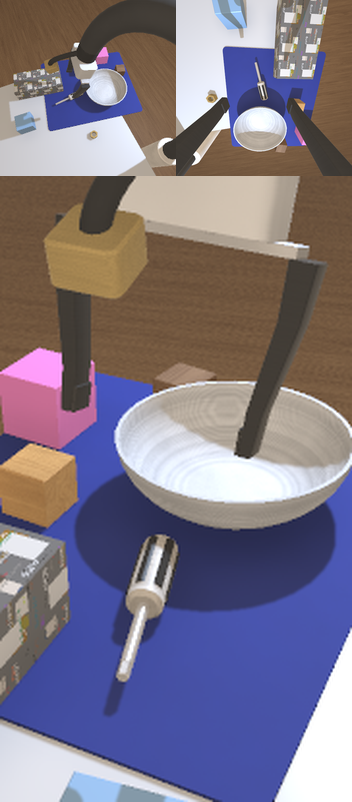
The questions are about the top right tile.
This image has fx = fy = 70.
camera to the bowl located at column 260, row 128 distance pls
About 26.3 centimetres.
Which of the spot at column 336, row 3 or the block located at column 230, row 13 is the shorter distance from the camera?
The block located at column 230, row 13.
how far away is the box located at column 298, row 37 from the camera in this shot
About 14.5 centimetres.
depth check: the screwdriver located at column 261, row 85 beyond the spot at column 286, row 110? Return a boolean.
False
Find the distance between the nut located at column 210, row 99 and the camera.
About 22.9 centimetres.
Camera-to-spot at column 208, row 87 range?
About 22.4 centimetres.
What's the depth to the spot at column 324, row 94?
About 114.5 centimetres.
